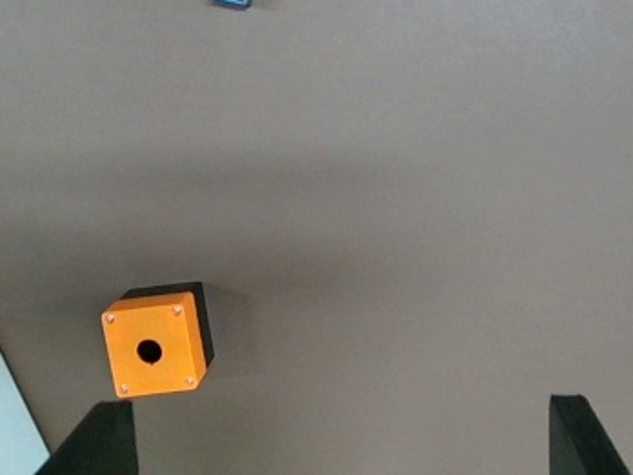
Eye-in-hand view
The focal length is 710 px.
Q1. Teleop here, how wide is the orange box at (157,332) so I can set the jaws? [millimeters] A rough figure will do. Say it as you would aloud.
A1. eighty-eight millimetres

Q2. What's the depth to the orange box at (157,332)? [millimeters] A rough figure will do. Say it as you would aloud.
A2. six hundred two millimetres

